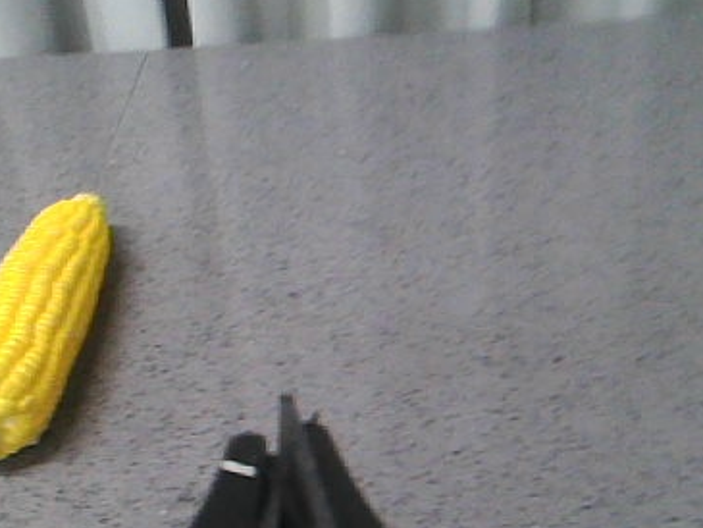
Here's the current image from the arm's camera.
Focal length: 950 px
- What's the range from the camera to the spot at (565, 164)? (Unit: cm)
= 55.8
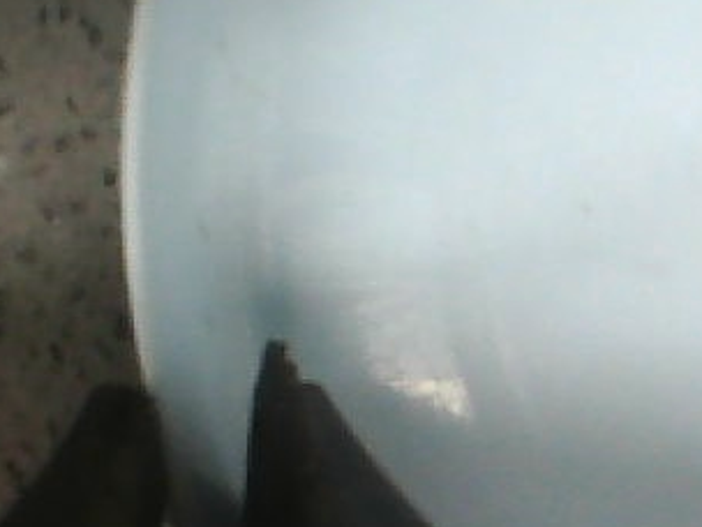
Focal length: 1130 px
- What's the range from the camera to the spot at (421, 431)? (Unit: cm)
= 13.6
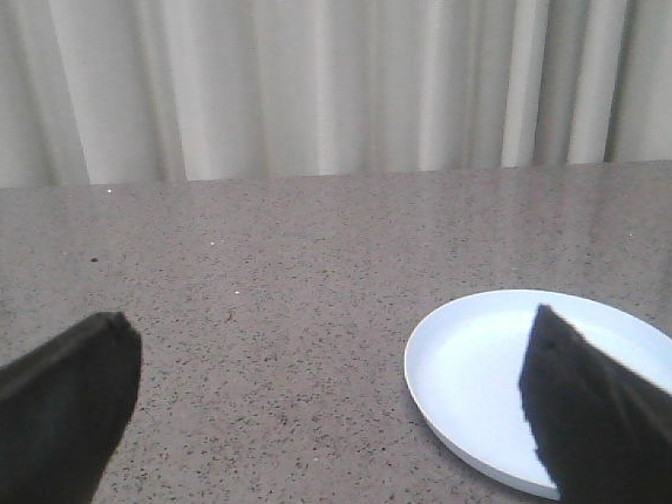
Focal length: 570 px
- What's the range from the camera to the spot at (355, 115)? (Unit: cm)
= 71.9
